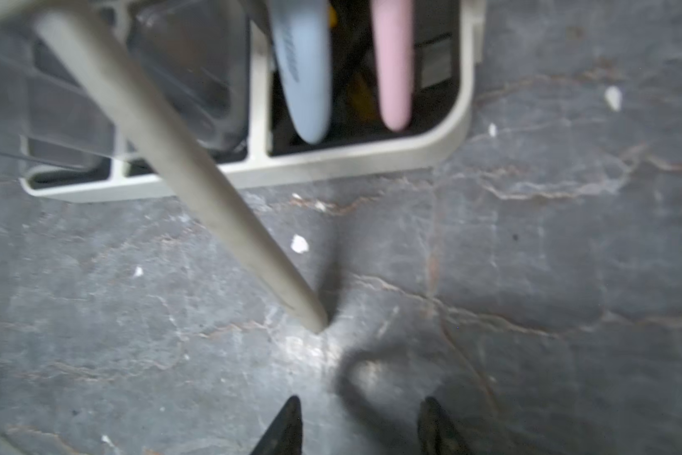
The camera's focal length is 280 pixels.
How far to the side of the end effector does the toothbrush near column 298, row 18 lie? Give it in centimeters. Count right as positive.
-1.7
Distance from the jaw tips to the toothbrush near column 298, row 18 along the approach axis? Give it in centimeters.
1.9
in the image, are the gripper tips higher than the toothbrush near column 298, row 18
no
